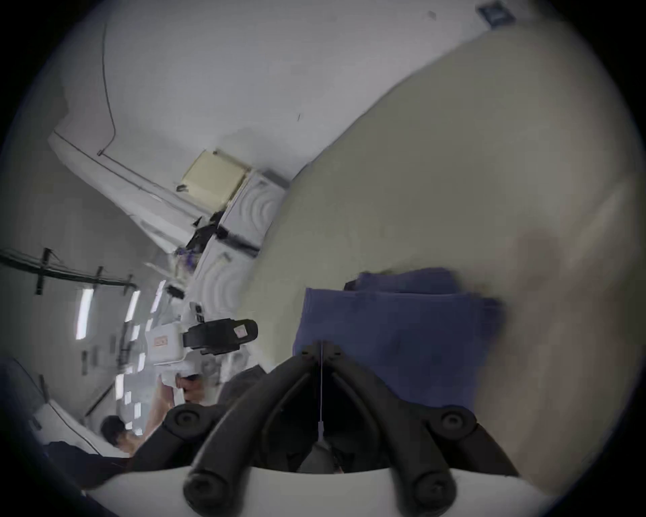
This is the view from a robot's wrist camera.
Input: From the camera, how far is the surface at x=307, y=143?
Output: 1.171 m
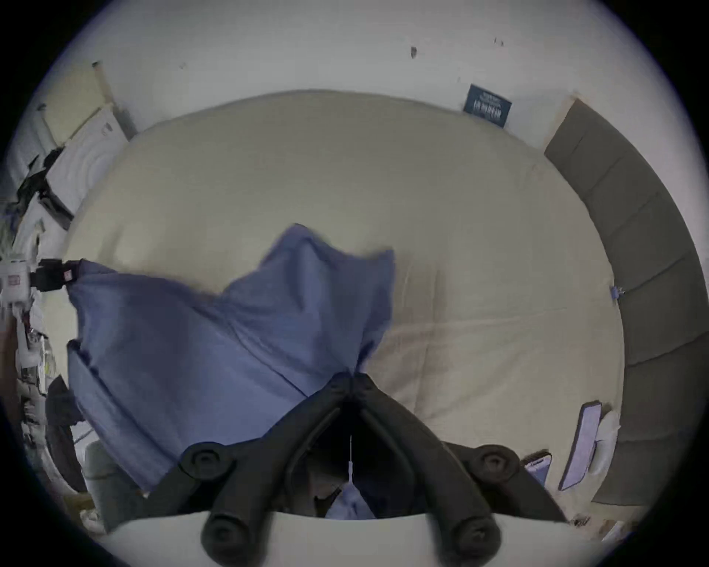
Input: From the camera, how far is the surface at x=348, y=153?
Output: 0.345 m
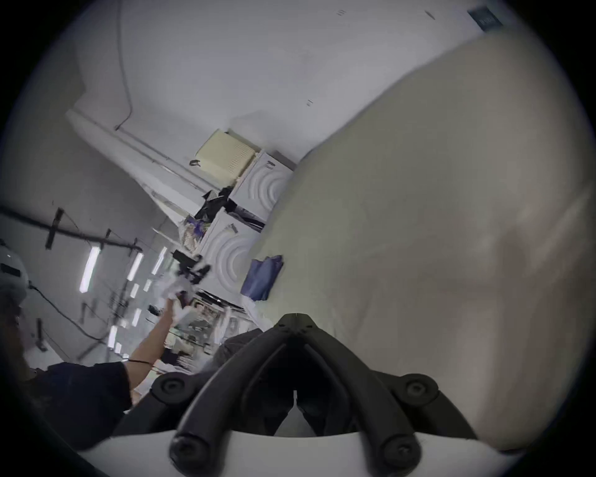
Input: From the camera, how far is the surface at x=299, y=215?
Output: 0.713 m
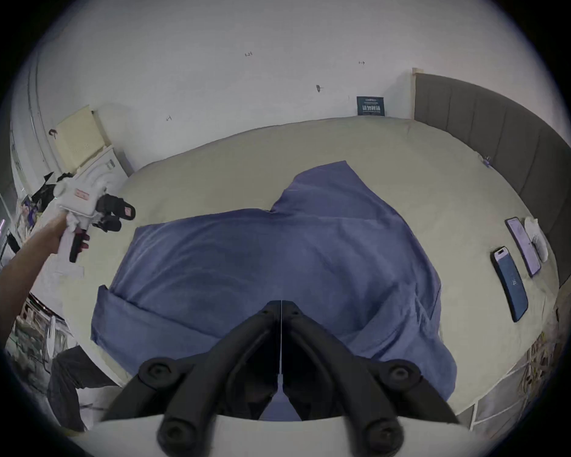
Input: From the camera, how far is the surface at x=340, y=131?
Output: 0.621 m
